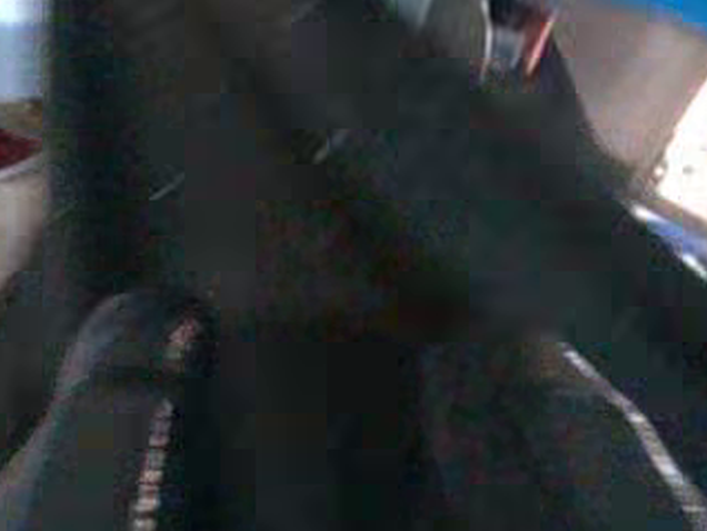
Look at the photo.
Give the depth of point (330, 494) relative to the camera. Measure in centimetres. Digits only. 10.2
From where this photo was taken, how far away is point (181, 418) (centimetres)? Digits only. 7.5
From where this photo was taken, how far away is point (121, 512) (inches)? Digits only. 2.4
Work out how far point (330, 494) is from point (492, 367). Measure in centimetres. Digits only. 2.6
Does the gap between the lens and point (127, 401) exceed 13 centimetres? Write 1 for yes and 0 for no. 0
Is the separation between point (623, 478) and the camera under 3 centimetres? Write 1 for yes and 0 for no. 0
